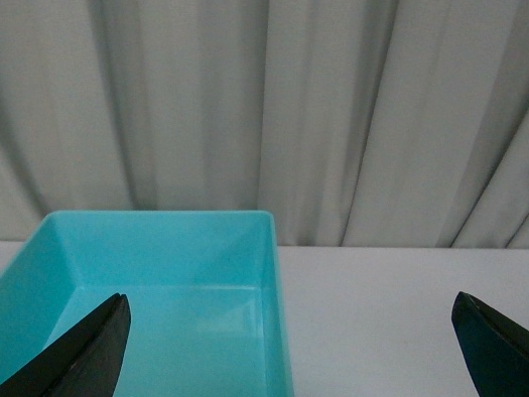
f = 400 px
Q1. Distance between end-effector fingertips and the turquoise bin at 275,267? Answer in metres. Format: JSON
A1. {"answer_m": 0.248}

